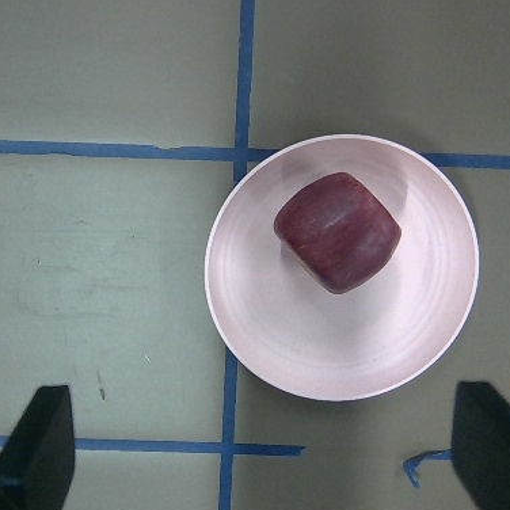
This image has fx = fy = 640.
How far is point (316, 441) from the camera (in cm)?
51.6
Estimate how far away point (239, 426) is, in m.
0.514
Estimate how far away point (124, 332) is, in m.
0.496
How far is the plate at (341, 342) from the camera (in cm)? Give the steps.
Actual size ≈ 19.7 cm
Edges: (205, 267), (479, 267)
Size in pixels = 479 − 205 = 274 px
Distance = focal length × actual size ÷ size in pixels = 640 × 19.7 ÷ 274 = 46.0 cm
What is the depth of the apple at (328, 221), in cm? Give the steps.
Actual size ≈ 7.4 cm
Edges: (300, 191), (378, 272)
Size in pixels = √((378 − 300)² + (272 − 191)²) = 112 px
Distance = focal length × actual size ÷ size in pixels = 640 × 7.4 ÷ 112 = 42.3 cm
